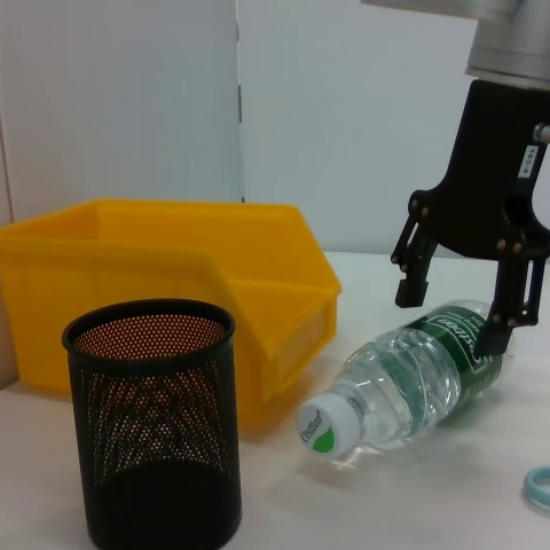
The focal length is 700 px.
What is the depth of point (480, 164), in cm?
34.5
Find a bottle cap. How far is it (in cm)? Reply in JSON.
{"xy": [328, 423], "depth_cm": 36.6}
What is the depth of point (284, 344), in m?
0.42
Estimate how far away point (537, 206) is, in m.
0.75
